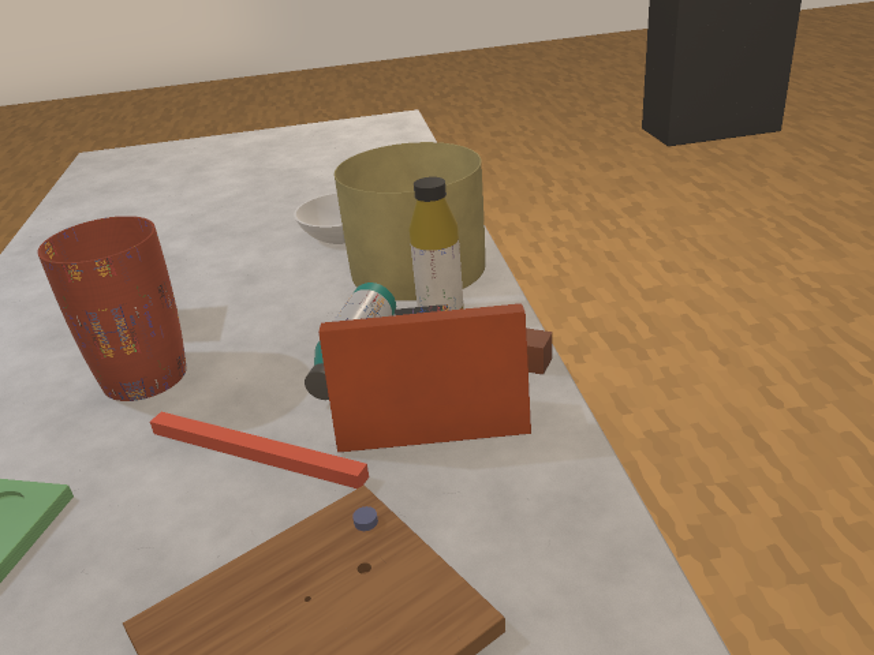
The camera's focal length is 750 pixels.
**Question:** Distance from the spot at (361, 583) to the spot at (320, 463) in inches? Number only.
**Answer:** 5

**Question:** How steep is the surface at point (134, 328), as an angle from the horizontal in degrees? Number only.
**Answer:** 87

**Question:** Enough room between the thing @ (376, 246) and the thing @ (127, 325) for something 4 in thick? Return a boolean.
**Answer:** true

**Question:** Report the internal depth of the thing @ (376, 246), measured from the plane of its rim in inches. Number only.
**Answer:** 5

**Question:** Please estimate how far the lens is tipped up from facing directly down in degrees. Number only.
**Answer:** 59

